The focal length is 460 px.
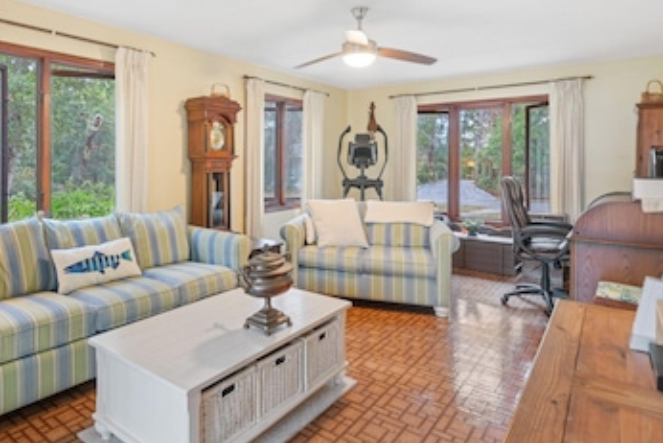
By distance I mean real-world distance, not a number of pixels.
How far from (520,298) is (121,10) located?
409 cm

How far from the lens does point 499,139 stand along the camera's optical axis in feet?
20.0

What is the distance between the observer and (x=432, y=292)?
3.85 metres

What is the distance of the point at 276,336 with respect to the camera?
214 cm

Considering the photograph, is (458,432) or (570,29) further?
(570,29)

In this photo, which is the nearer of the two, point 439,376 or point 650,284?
point 650,284

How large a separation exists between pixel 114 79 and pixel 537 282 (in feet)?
14.6

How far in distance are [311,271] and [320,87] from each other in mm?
2955

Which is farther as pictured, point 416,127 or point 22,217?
point 416,127

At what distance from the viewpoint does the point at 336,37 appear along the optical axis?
3.87 metres

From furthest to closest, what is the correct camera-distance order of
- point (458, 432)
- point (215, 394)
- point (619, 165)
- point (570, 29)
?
1. point (619, 165)
2. point (570, 29)
3. point (458, 432)
4. point (215, 394)

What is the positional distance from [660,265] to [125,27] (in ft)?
12.9

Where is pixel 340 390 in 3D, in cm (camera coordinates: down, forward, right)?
(84, 258, -1)

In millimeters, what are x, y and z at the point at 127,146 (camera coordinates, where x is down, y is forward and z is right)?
(-603, 3386, -1660)

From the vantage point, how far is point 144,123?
346cm

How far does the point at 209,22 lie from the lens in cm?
325

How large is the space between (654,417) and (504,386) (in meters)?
1.74

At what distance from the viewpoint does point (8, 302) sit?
2.24 m

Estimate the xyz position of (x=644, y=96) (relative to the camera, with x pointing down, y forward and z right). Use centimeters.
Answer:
(-117, 461, 267)

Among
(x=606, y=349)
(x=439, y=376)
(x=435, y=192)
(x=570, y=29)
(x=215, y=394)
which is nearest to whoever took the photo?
(x=606, y=349)

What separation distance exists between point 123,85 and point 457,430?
10.1ft

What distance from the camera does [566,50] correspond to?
477cm

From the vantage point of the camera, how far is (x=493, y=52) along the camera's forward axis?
470cm
